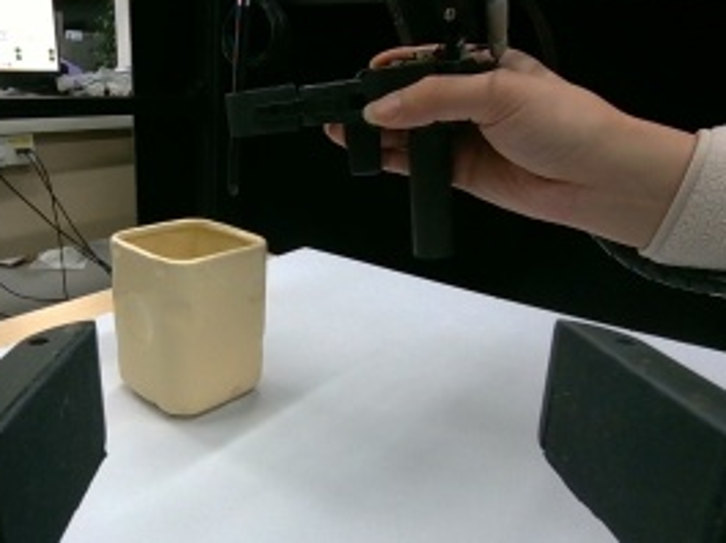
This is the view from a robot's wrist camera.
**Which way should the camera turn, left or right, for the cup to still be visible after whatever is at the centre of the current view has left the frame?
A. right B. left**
B.

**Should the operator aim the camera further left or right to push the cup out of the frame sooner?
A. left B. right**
B.

